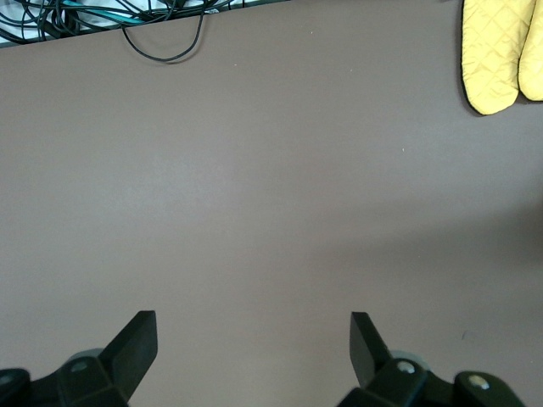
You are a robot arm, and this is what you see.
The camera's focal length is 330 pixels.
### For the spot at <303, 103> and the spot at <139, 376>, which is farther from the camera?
Of the spot at <303, 103> and the spot at <139, 376>, the one sitting further away is the spot at <303, 103>.

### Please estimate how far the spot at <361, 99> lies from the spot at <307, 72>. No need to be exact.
The estimated distance from the spot at <307, 72> to the spot at <361, 99> is 11 cm.

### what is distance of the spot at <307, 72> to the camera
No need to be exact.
Seen from the camera, the spot at <307, 72> lies at a depth of 62 cm.

